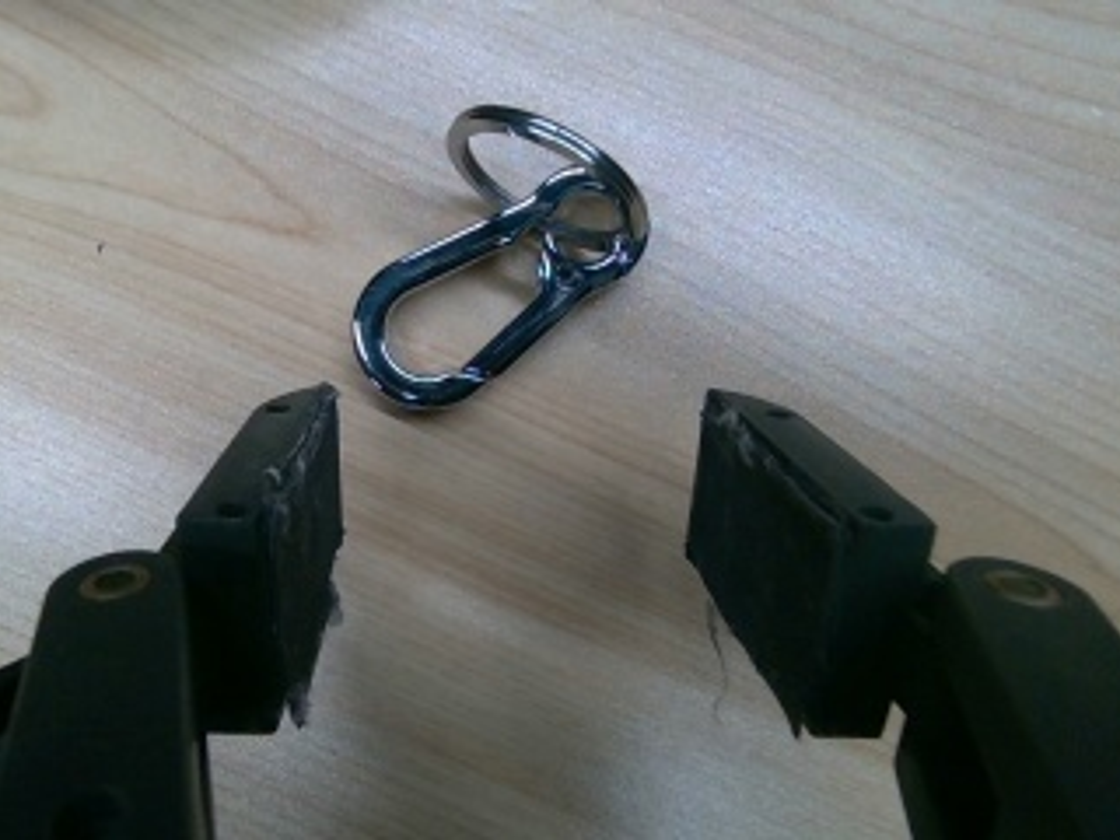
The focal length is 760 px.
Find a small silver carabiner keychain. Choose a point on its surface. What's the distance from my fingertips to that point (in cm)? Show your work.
Where the fingertips would meet: at (517, 464), depth ≈ 11.2 cm
Small silver carabiner keychain: at (575, 274), depth ≈ 11.6 cm
Forward = object depth − fingertip depth = 11.6 − 11.2 = 0.4 cm
Right of the fingertips ≈ 0.9 cm
Down from the fingertips ≈ -2.9 cm
Distance = √(forward² + right² + down²) = √(0.4² + 0.9² + (-2.9)²) = 3.1 cm
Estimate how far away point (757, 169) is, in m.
0.120
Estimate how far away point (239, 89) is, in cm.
12.3
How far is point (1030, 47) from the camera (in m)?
0.119
